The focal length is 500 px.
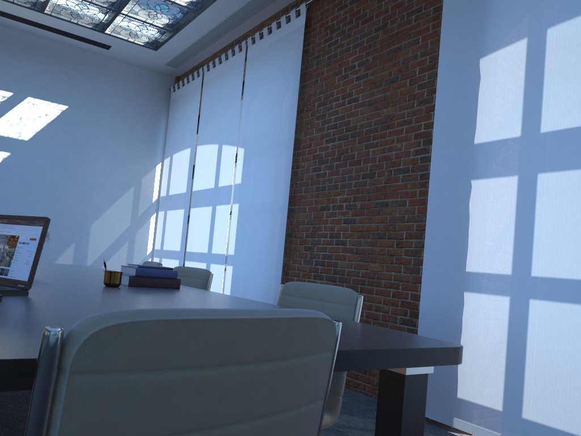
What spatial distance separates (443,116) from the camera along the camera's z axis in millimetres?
3665

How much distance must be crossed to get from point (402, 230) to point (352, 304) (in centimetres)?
194

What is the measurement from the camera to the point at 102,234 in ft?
25.8

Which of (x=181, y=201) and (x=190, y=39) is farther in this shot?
(x=181, y=201)

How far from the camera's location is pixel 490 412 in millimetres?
3121

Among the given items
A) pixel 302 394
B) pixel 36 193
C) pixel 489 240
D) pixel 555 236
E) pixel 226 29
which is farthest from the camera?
pixel 36 193

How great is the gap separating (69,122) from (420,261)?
19.8ft

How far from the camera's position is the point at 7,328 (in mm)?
1054

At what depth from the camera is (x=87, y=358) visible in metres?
0.60

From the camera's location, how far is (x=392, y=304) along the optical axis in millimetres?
3980

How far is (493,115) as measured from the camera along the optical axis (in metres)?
3.33

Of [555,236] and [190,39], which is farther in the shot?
[190,39]

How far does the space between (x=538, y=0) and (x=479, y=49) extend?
45cm

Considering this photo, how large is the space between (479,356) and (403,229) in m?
1.16

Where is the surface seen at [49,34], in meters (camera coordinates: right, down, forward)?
(-3.47, -2.94, 7.25)

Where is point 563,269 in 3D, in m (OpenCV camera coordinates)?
(1.55, 0.18, 2.85)

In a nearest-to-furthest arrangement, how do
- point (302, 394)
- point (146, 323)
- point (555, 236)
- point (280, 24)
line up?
point (146, 323), point (302, 394), point (555, 236), point (280, 24)

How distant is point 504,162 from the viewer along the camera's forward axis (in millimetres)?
3225

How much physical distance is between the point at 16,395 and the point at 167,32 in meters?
5.26

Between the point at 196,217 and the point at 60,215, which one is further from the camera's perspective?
the point at 60,215

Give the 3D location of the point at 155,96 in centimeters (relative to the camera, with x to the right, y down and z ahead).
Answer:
(-223, -235, 834)

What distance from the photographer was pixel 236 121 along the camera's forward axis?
6350 millimetres

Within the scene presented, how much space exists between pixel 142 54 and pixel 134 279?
602 cm
